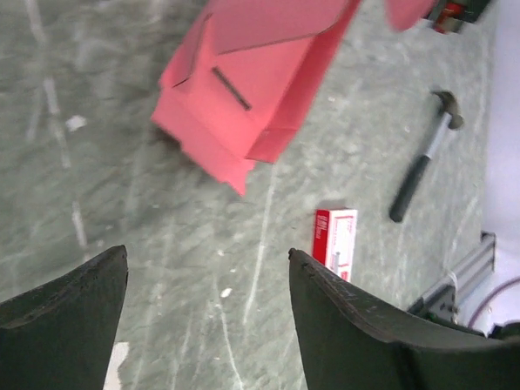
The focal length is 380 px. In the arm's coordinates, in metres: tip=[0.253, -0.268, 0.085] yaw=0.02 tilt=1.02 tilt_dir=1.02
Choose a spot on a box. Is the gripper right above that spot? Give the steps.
Box: pixel (335, 222)
Where the gripper would land: (125, 233)
Gap right in the picture ≈ 0.172 m
Gap up in the picture ≈ -0.004 m
Picture right, in the arm's axes = (cos(yaw), sin(yaw)) = (cos(0.02), sin(0.02)) = (1.000, 0.020)
Picture up, in the arm's axes = (-sin(yaw), cos(yaw)) = (-0.020, 1.000)
Move = gap right · picture right + gap up · picture up = 0.172 · (1.000, 0.020) + (-0.004) · (-0.020, 1.000) = (0.172, -0.001) m
Goal = tip + move = (0.253, -0.268) + (0.172, -0.001) = (0.425, -0.269) m
Length of the move = √(0.172² + (-0.001)²) = 0.172 m
Lined up (within 0.02 m)? 0.172 ≥ 0.02, so no
